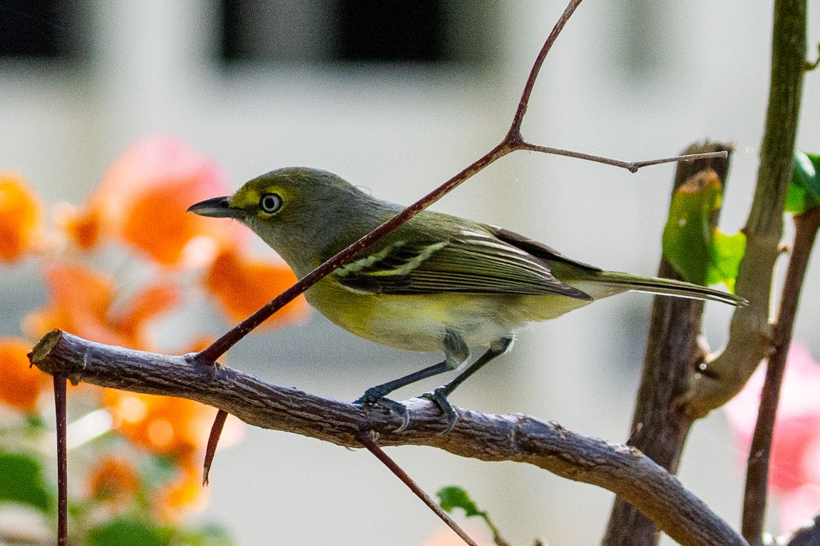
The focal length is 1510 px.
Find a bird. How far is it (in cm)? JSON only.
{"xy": [421, 274], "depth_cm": 32.2}
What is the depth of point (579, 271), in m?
0.335
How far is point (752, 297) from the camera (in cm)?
27.9
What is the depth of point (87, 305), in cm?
29.2
